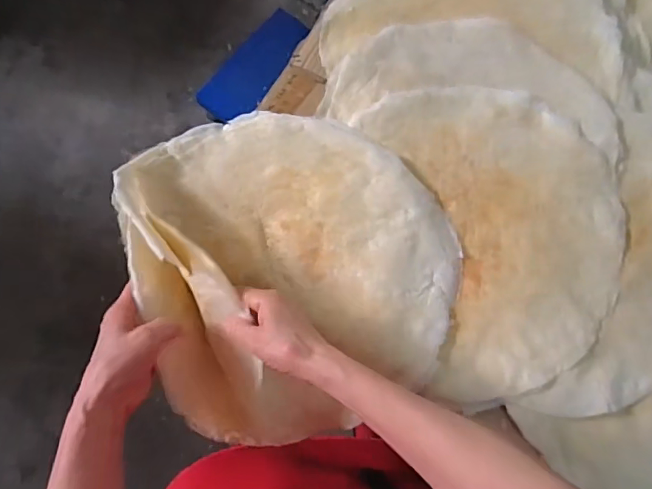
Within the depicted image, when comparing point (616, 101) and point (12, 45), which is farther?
point (12, 45)

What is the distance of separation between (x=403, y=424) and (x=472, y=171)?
1.035 feet

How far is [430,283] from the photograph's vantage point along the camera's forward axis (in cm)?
51.9

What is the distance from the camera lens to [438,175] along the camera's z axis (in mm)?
557

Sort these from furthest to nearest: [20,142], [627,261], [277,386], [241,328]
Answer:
[20,142] > [627,261] > [277,386] > [241,328]

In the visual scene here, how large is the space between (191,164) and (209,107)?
0.836 metres

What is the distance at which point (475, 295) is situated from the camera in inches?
20.55

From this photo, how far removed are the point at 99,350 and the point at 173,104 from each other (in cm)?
107.1

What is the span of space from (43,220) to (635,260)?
1.264 meters

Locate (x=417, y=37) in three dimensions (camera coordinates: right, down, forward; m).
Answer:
(0.113, -0.254, 0.579)

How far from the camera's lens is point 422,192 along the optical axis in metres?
0.535

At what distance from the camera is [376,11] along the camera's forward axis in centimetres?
58.9

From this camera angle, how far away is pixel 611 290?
0.526m

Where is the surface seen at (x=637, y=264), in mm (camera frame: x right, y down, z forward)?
(354, 23, 538)

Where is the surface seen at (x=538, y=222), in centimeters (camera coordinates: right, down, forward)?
(24.3, -2.5, 54.1)

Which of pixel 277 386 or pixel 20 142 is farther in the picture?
pixel 20 142

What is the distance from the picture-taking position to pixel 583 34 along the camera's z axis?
577mm

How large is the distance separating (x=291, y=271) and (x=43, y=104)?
42.90 inches

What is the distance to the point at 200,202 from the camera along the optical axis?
0.513m

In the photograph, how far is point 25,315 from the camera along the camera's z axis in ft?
3.854

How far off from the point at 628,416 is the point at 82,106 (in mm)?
1358

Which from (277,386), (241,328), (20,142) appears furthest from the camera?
(20,142)

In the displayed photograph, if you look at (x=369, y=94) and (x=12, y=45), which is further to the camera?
(x=12, y=45)
